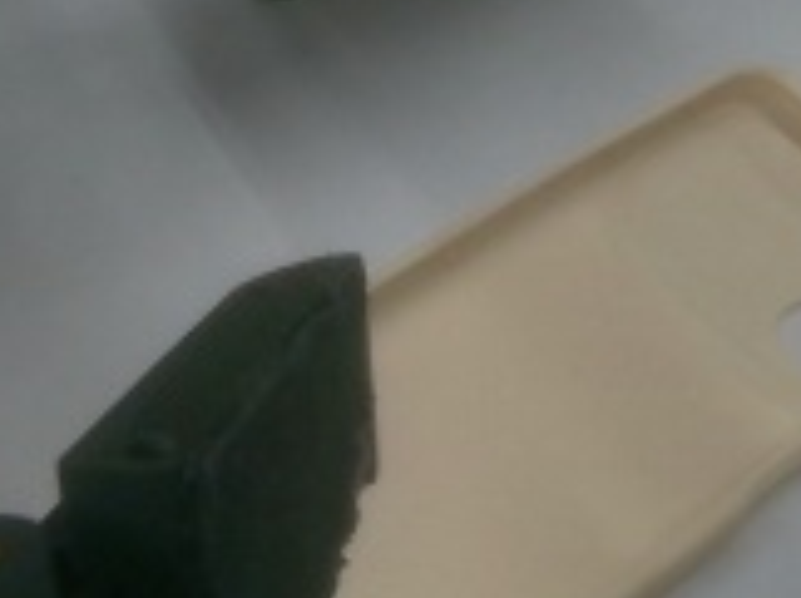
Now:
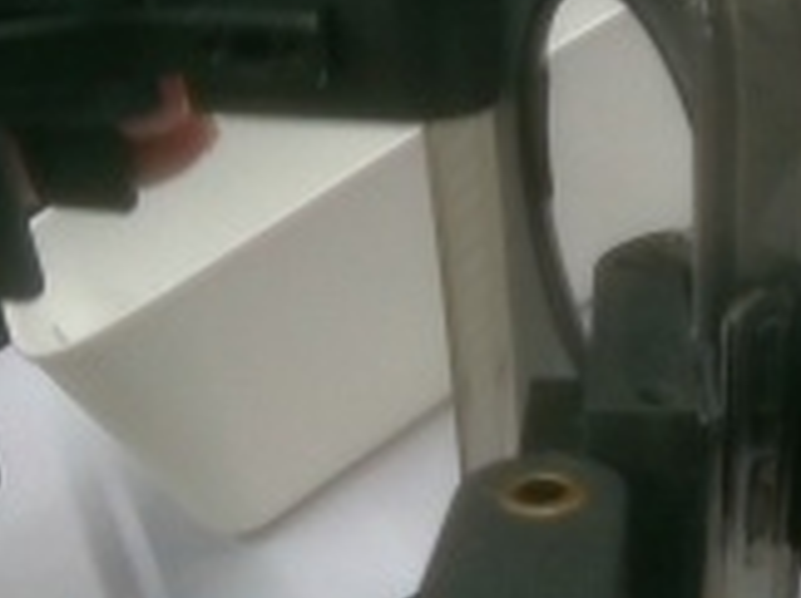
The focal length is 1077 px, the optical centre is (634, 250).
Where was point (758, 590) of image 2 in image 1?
moved
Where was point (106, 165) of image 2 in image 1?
out of view
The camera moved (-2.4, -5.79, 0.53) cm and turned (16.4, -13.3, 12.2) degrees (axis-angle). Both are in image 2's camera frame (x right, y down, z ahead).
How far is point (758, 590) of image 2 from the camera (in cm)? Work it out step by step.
Same point in image 1: it moved, so can't triangulate
Depth ≈ 8.9 cm
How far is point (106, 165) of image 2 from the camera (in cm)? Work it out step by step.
Same point in image 1: out of view, so can't triangulate
Depth ≈ 16.6 cm
